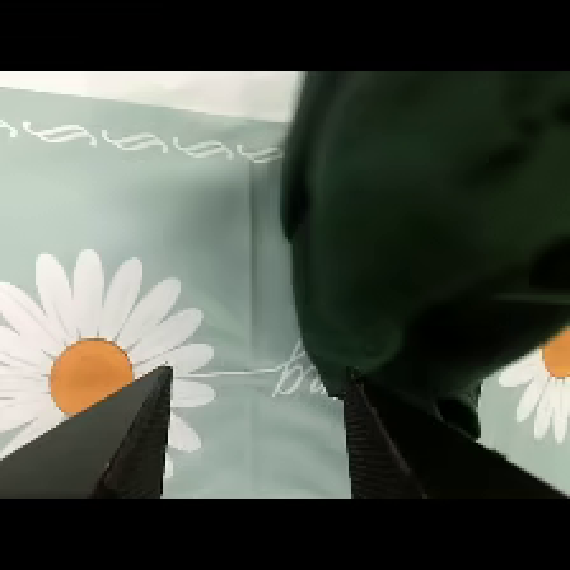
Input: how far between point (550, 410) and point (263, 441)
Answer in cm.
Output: My estimate is 21.6 cm.
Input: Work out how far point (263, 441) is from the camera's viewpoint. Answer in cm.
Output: It's roughly 31.7 cm from the lens.
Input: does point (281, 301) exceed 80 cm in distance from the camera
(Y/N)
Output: N
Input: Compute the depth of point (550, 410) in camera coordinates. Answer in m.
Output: It's roughly 0.412 m from the lens.
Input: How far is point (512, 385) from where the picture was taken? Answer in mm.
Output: That's 397 mm.
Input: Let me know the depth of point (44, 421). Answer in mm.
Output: Depth: 271 mm.
